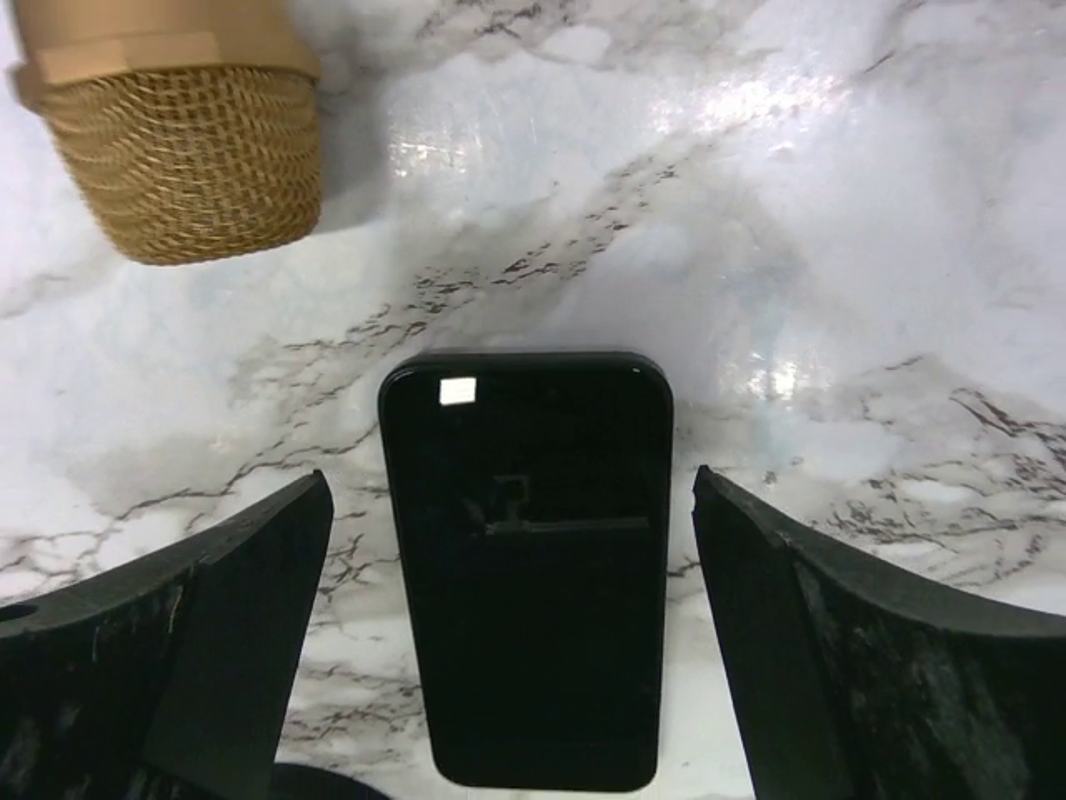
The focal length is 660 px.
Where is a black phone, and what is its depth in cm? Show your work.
Position in the image: (527, 459)
Endpoints: (403, 572), (665, 572)
Apparent size = 665 − 403 = 262 px
Physical size ≈ 7.1 cm
Distance = focal length × physical size / apparent size = 660 × 7.1 / 262 = 17.9 cm
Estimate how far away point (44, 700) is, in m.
0.063
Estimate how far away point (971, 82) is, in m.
0.133
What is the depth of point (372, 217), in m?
0.151
